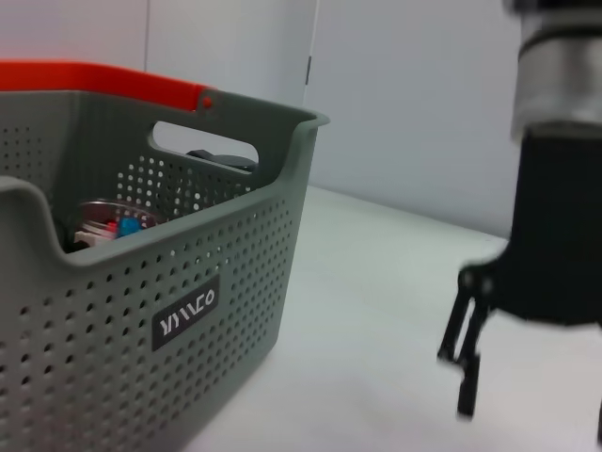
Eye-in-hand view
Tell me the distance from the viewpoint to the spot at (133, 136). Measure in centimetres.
It's 51.6 centimetres away.

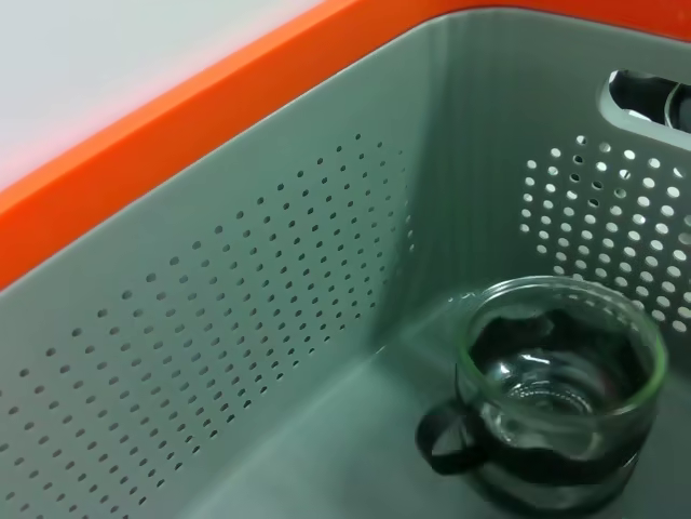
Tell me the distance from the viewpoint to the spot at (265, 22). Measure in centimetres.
It's 22.7 centimetres away.

